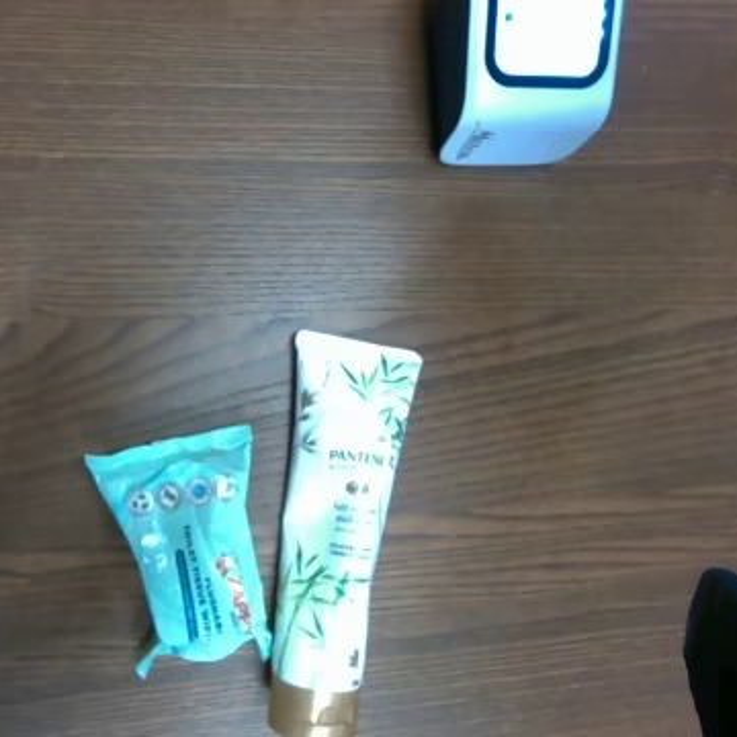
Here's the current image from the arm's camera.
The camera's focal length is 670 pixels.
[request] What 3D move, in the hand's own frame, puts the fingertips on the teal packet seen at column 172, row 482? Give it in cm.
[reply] left 8.2, then down 13.3, then forward 21.6
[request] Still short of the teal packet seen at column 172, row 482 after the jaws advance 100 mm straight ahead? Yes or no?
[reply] yes
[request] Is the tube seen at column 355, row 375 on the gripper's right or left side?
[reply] right
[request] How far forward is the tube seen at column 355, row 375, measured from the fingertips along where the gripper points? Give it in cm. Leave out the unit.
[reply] 26.2
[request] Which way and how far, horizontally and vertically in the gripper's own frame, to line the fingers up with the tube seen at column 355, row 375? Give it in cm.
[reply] right 1.4, then down 9.4
